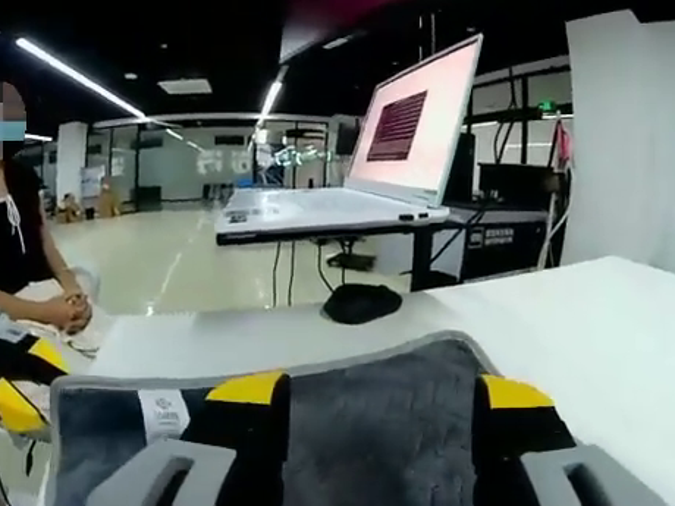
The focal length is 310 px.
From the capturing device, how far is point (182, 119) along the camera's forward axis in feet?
16.44

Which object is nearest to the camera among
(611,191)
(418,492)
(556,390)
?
(418,492)

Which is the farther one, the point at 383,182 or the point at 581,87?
the point at 581,87

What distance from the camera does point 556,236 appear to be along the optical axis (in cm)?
212.9

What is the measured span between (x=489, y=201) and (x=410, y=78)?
2.18m

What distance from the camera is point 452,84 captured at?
1.110ft

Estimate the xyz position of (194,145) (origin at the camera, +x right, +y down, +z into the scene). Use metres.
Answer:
(-2.791, -1.986, 5.237)

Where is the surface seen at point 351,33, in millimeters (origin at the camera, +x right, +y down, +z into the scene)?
(13, -377, 436)

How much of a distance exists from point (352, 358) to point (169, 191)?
20.249 feet

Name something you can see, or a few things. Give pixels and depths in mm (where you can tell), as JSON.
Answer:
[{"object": "towel", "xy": [379, 442], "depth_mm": 175}, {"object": "white label", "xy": [162, 409], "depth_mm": 157}, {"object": "person", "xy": [11, 238]}, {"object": "lit screen", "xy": [416, 129], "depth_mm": 411}]

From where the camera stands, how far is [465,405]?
0.655ft

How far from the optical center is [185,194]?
5395 mm

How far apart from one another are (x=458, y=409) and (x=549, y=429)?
0.16 m

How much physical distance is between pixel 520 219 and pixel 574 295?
6.414ft

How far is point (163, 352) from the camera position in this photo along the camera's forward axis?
0.868ft

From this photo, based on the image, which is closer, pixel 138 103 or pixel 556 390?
pixel 556 390

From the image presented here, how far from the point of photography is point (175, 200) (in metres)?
5.35

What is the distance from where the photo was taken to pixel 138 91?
401.9cm
